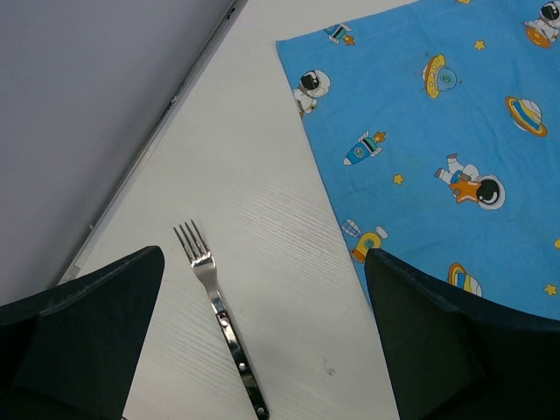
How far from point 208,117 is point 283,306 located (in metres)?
0.229

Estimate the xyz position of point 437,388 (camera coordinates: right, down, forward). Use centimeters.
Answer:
(4.0, 4.2, 8.3)

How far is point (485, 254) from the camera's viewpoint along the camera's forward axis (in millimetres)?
357

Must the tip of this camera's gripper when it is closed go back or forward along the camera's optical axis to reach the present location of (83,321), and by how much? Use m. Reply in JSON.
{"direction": "back", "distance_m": 0.059}

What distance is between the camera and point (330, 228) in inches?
14.49

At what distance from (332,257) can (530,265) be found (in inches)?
8.18

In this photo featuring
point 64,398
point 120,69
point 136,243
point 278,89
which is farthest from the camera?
point 278,89

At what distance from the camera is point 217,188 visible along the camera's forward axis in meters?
0.381

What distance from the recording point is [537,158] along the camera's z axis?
0.373m

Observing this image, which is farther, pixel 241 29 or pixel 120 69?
pixel 241 29

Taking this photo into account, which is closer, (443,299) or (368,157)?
(443,299)

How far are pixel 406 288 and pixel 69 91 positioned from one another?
320 mm

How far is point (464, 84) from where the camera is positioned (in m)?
0.391

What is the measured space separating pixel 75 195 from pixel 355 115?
32.4 cm

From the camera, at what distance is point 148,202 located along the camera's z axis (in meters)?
0.380

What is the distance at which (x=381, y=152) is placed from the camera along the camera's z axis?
37.9 cm

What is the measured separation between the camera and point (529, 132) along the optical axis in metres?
0.378

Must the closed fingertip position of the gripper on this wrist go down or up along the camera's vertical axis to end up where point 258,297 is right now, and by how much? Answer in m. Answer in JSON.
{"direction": "down", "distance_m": 0.068}

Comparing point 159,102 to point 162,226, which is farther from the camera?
point 159,102

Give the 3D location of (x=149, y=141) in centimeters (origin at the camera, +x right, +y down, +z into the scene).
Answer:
(-15.8, -9.2, 42.3)

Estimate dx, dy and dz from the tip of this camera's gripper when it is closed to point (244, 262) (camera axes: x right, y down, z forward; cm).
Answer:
(-2.8, 3.3, 21.5)

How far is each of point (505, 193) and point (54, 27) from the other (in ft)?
1.461

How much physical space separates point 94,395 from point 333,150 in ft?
1.092

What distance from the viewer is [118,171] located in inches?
16.35

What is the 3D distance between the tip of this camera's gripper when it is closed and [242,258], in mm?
220

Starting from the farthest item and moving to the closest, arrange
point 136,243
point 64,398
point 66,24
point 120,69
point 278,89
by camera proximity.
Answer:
point 278,89
point 136,243
point 120,69
point 66,24
point 64,398

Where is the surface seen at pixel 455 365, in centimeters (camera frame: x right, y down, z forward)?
(4.0, 3.3, 7.5)
